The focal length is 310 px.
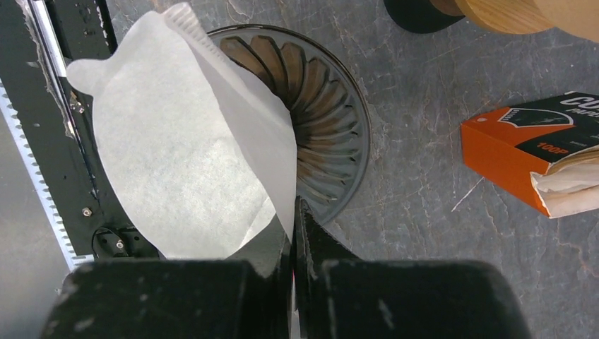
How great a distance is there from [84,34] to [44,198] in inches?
7.84

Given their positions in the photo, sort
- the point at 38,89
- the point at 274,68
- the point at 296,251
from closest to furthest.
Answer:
the point at 296,251 → the point at 274,68 → the point at 38,89

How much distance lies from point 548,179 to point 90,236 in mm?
485

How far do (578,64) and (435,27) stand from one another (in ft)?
0.599

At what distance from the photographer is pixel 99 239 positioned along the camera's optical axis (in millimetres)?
377

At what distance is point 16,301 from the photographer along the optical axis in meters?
0.411

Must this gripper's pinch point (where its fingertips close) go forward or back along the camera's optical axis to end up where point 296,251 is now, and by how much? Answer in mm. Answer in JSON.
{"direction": "back", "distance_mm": 63}

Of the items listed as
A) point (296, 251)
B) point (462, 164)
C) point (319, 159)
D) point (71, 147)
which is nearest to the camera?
point (296, 251)

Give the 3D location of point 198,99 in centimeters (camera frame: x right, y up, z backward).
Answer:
(-3.5, 2.5, -10.8)

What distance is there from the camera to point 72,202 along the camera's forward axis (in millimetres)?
360

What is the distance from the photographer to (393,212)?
0.393m

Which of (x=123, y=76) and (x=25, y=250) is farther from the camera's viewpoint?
(x=25, y=250)

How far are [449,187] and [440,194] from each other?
0.014 metres

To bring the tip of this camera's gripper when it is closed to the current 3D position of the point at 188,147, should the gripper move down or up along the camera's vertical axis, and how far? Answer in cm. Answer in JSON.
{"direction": "up", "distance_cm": 2.6}

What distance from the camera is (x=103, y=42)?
301mm

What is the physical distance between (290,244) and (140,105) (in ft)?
0.247

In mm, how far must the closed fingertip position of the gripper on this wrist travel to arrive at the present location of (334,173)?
28

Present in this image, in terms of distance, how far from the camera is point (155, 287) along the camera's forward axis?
3.2 cm

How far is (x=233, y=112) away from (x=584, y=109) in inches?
13.92

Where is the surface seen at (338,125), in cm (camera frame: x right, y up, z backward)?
(2.0, 2.2, -15.0)

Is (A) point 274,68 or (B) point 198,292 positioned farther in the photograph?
(A) point 274,68

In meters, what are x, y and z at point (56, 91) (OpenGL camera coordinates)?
(-0.251, 0.082, -0.314)

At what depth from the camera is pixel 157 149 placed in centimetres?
12.7

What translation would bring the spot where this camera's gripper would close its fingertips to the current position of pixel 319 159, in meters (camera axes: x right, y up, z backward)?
(0.013, 0.022, -0.014)

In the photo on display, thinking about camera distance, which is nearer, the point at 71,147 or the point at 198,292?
the point at 198,292

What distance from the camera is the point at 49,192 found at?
13.92 inches

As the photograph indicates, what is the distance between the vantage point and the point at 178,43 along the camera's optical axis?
0.094 meters
